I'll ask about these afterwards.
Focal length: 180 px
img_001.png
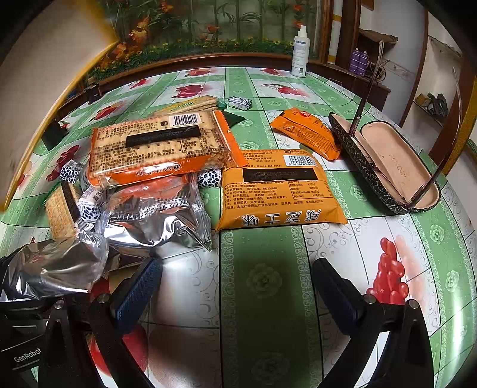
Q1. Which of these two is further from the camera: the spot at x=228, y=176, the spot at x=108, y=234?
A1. The spot at x=228, y=176 sits farther back.

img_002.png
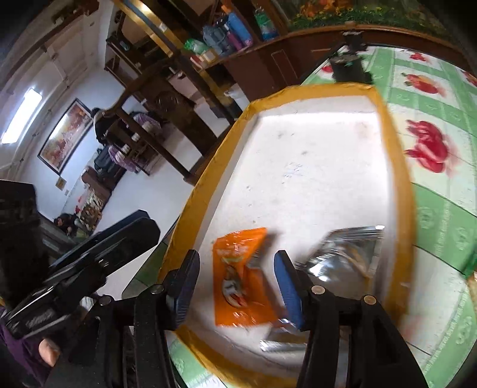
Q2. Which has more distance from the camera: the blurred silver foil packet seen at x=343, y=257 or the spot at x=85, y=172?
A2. My answer is the spot at x=85, y=172.

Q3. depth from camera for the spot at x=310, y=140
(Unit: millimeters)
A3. Roughly 188 millimetres from the viewpoint.

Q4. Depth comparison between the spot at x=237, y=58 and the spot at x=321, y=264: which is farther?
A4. It would be the spot at x=237, y=58.

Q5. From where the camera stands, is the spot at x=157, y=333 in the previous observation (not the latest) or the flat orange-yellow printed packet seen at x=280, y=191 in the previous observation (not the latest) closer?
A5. The spot at x=157, y=333 in the previous observation (not the latest) sits closer.

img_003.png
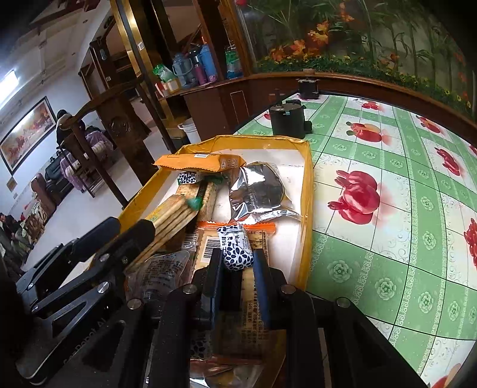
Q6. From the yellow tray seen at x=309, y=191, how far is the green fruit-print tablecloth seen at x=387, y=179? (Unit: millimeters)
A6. 144 millimetres

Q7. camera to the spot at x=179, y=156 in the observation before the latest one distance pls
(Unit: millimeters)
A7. Its depth is about 2234 millimetres.

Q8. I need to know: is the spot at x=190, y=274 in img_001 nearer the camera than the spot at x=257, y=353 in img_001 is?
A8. nope

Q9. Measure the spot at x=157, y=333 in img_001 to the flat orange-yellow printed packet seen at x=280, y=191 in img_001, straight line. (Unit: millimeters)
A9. My estimate is 126 millimetres.

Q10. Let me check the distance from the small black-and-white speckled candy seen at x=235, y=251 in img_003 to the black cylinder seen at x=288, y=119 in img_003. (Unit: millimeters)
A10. Roughly 225 millimetres.

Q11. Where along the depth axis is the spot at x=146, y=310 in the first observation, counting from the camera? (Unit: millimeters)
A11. About 93 millimetres.

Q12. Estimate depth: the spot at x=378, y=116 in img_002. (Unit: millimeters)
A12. About 138 millimetres from the camera.

